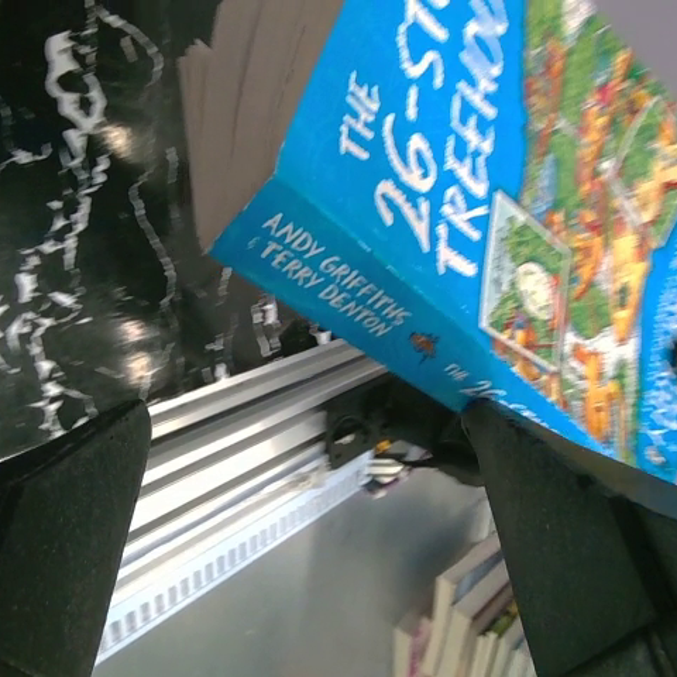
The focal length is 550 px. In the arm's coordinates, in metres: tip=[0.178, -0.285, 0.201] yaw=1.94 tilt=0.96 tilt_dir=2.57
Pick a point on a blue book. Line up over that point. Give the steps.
Blue book: at (463, 182)
Going straight down, the gripper lands at: (23, 287)
Gap right in the picture ≈ 0.023 m
Gap up in the picture ≈ 0.061 m
Picture right, in the arm's axes = (cos(yaw), sin(yaw)) = (cos(1.94), sin(1.94)) = (-0.361, 0.933)
Picture up, in the arm's axes = (-sin(yaw), cos(yaw)) = (-0.933, -0.361)
Move = gap right * picture right + gap up * picture up = 0.023 * (-0.361, 0.933) + 0.061 * (-0.933, -0.361) = (-0.065, -0.001) m
New position = tip + move = (0.178, -0.285) + (-0.065, -0.001) = (0.113, -0.286) m
Length of the move = sqrt((-0.065)^2 + (-0.001)^2) = 0.065 m
Already lined up (within 0.02 m)? 0.065 >= 0.02, so no
